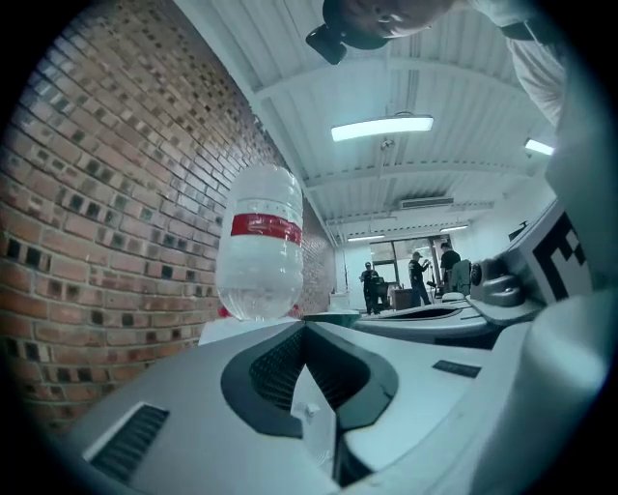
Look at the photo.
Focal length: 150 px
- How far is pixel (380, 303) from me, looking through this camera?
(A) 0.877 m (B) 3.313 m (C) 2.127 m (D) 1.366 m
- B
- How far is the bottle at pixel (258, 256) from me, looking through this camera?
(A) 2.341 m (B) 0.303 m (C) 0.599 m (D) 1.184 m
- B
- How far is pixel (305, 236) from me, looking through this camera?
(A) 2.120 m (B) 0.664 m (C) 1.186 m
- A
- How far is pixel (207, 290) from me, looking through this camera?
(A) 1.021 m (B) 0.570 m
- B
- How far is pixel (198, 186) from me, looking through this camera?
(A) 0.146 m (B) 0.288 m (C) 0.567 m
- C
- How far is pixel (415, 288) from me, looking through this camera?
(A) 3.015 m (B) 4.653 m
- A
